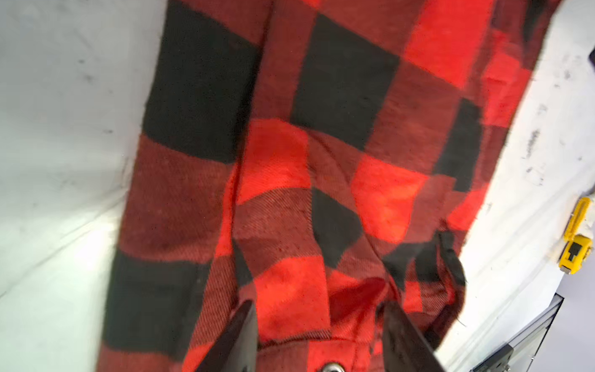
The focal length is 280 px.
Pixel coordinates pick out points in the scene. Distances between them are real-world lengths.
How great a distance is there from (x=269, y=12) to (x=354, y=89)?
4.0 cm

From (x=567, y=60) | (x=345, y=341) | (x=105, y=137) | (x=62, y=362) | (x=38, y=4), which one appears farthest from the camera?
(x=567, y=60)

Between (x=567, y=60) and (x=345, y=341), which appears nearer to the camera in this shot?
(x=345, y=341)

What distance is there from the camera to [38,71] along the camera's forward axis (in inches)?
3.34

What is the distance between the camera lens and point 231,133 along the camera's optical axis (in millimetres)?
101

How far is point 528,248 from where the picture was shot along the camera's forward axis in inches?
13.57

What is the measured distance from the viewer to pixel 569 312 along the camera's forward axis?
1.834 feet

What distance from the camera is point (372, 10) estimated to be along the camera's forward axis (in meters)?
0.093

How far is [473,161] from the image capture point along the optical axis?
0.151 m

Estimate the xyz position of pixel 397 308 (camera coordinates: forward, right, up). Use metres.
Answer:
(0.088, 0.031, -0.035)

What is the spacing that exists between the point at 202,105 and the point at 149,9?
0.031 m

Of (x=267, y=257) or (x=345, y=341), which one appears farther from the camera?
(x=345, y=341)

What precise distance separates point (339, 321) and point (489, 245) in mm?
221

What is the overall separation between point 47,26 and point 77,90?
0.017 m

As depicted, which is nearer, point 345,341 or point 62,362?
point 62,362

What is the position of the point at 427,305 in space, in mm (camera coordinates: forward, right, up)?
(192, 88, -74)

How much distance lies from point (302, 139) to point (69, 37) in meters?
0.076

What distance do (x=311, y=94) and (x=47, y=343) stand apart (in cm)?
13.1

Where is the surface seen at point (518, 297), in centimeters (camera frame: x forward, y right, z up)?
(40.2, 32.2, -15.0)

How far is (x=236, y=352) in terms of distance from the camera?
0.255ft

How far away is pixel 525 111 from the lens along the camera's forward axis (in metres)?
0.215

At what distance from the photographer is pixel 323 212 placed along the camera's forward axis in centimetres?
12.7

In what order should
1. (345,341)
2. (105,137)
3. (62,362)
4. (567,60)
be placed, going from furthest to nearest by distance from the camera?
(567,60), (345,341), (62,362), (105,137)
